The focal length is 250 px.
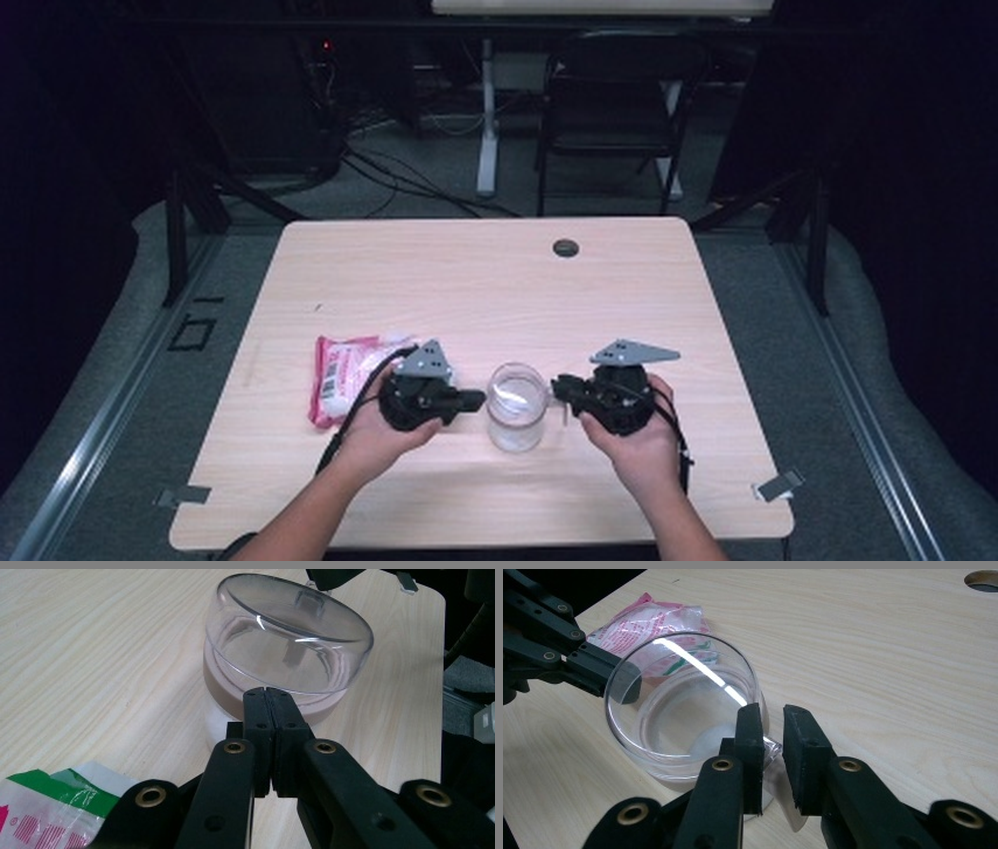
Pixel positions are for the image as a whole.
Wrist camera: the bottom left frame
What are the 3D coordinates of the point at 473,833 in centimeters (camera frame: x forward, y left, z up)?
(4.9, -4.4, -2.4)

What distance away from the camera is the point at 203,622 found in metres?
0.28

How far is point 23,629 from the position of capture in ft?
0.79

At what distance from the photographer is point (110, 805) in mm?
128

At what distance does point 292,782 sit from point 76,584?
0.33 m

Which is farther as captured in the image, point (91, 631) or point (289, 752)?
point (91, 631)

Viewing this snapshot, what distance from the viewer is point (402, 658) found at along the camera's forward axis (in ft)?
0.95

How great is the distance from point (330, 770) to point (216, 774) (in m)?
0.03

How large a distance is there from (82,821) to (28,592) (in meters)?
0.28

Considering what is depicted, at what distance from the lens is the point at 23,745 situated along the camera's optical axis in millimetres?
182

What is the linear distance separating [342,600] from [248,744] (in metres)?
0.33

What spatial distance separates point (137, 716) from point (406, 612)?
14.34 inches

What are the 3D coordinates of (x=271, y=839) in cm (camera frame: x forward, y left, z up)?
(17.1, -1.6, -8.8)

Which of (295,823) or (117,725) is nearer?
(295,823)

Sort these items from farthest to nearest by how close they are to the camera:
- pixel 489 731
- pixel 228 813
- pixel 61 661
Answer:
pixel 489 731 → pixel 61 661 → pixel 228 813

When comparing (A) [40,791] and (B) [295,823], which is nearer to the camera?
(A) [40,791]

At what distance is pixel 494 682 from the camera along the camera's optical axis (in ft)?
4.42

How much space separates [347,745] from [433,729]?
96 millimetres

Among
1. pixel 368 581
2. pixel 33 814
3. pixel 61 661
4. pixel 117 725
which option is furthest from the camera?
pixel 368 581

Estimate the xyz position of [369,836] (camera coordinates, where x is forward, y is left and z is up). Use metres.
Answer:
(0.046, -0.022, -0.023)

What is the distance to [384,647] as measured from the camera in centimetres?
29.6

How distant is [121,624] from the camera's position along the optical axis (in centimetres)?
26.0

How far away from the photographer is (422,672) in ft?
0.93
